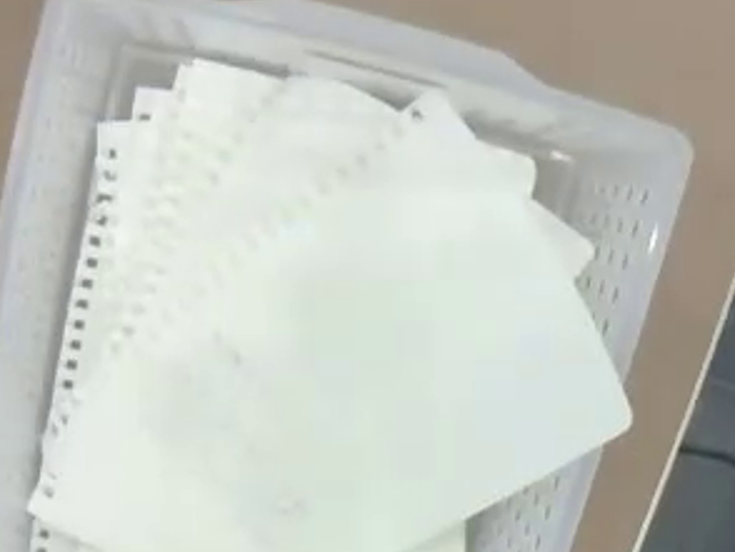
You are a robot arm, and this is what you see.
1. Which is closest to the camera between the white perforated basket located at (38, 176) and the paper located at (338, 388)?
Looks like the white perforated basket.
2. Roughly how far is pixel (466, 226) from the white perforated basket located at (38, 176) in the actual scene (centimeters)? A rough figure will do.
~15 cm
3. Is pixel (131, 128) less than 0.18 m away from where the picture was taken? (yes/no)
no
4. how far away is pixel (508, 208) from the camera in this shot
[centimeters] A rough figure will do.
About 32 cm from the camera.
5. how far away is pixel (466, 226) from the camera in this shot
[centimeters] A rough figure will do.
32 cm or so.
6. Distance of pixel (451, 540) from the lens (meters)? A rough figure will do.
0.37 m or so.
